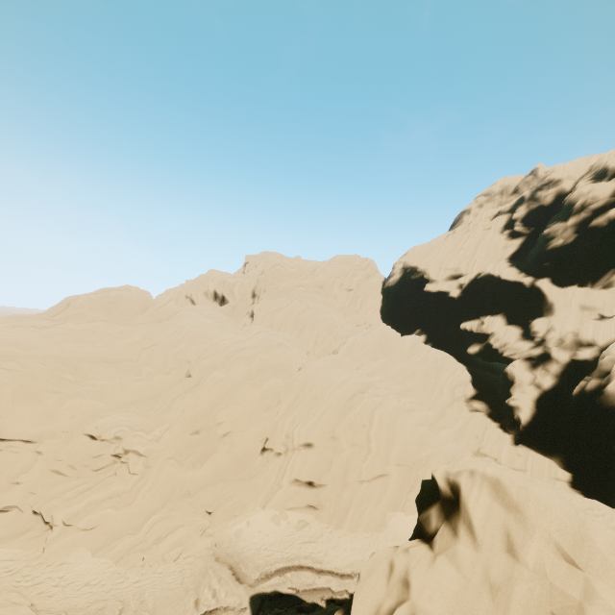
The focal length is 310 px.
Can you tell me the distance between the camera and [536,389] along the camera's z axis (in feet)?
86.3

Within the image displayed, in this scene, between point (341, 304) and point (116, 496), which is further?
point (341, 304)

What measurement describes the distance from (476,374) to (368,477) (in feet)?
58.3

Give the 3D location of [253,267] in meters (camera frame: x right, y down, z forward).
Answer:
(-10.27, -7.54, 58.16)

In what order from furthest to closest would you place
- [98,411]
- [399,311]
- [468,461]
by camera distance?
[399,311] > [98,411] > [468,461]

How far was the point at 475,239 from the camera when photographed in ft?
142

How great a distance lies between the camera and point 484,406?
29.5 meters

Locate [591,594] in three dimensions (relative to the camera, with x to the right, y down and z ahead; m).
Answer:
(4.41, 4.45, 4.77)

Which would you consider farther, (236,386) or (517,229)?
(517,229)

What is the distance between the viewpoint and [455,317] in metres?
39.1

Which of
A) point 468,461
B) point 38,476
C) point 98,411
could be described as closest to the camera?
point 468,461

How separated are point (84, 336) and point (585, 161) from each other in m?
55.6

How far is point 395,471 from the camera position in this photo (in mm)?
23969

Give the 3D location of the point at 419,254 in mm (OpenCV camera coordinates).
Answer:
(17031, -8114, 46781)

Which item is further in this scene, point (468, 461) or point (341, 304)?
point (341, 304)

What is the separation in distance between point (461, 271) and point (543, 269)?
9.91 metres

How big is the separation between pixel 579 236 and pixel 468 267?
39.9 ft

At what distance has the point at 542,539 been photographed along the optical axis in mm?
5613

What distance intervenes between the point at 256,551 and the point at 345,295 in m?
36.6

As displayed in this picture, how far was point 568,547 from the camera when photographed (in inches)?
210

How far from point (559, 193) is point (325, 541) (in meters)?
43.1

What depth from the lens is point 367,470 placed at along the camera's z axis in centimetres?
2344

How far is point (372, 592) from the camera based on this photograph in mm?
6543
